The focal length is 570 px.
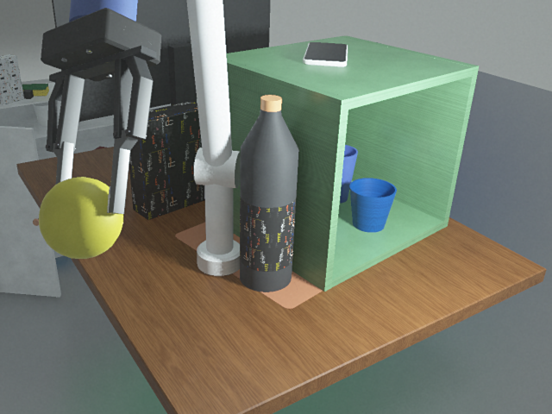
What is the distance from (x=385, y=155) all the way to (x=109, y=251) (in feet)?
1.920

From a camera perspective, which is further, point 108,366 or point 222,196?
point 108,366

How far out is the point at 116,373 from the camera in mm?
1927

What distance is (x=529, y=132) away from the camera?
4251 mm

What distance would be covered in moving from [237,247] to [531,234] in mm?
2321

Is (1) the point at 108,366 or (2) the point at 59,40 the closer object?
(2) the point at 59,40

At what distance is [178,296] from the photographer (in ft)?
3.010

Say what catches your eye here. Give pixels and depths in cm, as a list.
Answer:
- bottle (267, 200): 85.8 cm
- box (166, 162): 111.4 cm

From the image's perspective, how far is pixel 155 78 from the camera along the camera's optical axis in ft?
4.179

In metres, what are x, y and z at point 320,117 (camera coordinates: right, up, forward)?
(0.064, 0.130, 0.834)

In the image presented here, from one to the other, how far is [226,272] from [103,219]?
1.748ft

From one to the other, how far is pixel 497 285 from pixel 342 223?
0.985ft

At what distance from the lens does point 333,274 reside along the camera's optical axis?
959 mm

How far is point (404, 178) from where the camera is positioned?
1.181 meters

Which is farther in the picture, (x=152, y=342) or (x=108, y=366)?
(x=108, y=366)

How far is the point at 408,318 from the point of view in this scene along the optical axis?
2.911 ft

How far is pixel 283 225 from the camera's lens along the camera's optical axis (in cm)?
88.6

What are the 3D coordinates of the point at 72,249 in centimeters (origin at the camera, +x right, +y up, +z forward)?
(-15.8, -3.3, 44.4)
